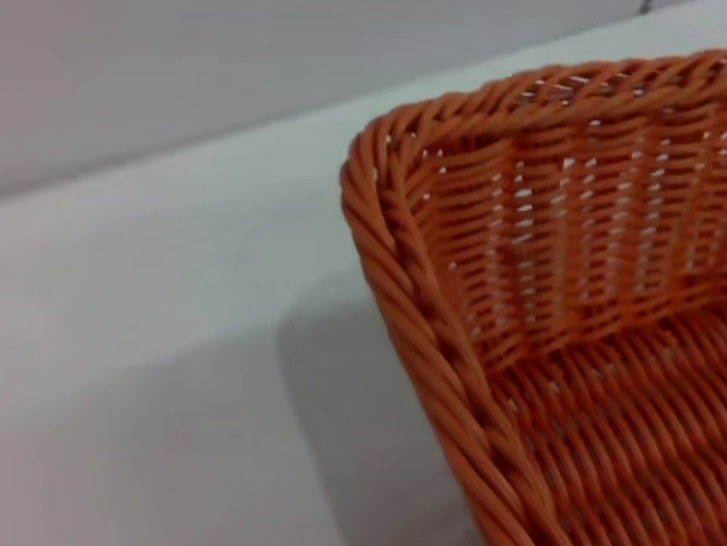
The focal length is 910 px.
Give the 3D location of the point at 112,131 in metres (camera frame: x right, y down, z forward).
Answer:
(-0.117, -0.066, 0.428)

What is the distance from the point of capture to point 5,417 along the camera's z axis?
35.7 cm

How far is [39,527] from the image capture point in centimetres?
32.8

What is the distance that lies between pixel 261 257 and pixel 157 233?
0.05 metres

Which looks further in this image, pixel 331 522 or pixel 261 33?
pixel 261 33

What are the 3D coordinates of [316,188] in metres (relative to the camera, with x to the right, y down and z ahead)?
(-0.023, -0.041, 0.445)

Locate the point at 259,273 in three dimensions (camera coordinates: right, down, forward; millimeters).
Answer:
(-46, 0, 408)

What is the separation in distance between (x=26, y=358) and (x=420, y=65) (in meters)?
0.26

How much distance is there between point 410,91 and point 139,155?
0.15 meters

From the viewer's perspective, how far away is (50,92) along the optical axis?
39.9 centimetres

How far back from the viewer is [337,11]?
44.3cm

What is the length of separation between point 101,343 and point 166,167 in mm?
107

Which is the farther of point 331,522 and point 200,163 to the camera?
point 200,163

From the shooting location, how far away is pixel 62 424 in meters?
0.36

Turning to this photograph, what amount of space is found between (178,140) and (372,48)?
0.11 meters

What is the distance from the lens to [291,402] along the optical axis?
363 mm

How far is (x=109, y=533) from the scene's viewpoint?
1.073ft

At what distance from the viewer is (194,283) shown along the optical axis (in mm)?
404

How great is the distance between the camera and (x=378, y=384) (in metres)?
0.37

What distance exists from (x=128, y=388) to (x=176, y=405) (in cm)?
2.2
